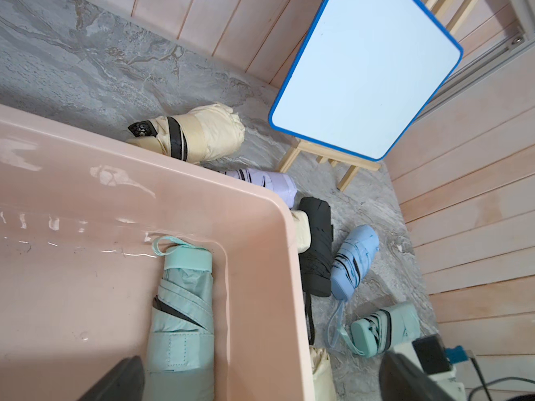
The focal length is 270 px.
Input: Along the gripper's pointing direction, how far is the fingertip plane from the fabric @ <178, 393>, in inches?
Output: 3.3 inches
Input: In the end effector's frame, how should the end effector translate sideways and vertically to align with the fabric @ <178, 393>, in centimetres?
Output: 7.3 centimetres to the left / 15.2 centimetres down
